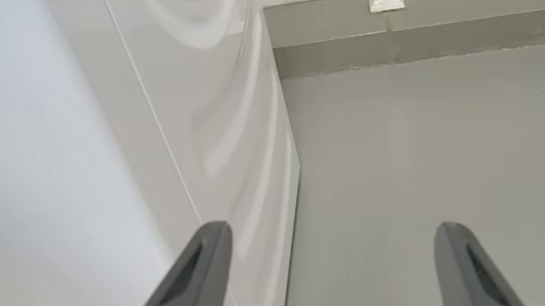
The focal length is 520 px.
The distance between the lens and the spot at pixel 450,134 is 81 cm.
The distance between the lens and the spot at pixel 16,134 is 27 cm.
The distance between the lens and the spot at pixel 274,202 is 61 cm.
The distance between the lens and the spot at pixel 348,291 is 60 cm.
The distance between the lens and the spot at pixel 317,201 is 75 cm.
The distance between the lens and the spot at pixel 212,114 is 43 cm.
